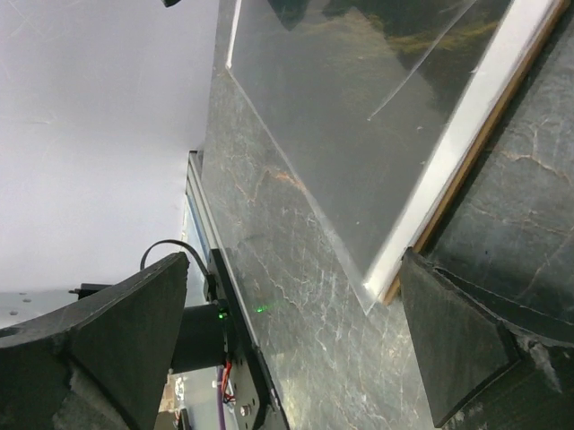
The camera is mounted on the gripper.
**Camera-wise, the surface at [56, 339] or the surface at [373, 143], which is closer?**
surface at [56, 339]

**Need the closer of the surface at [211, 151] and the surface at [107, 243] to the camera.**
surface at [211, 151]

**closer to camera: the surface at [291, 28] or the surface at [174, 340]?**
surface at [174, 340]

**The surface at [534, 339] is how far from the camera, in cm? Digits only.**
6.6

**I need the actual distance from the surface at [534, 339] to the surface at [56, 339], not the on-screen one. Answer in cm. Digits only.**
8.4

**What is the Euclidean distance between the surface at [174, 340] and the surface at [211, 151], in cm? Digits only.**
37.4

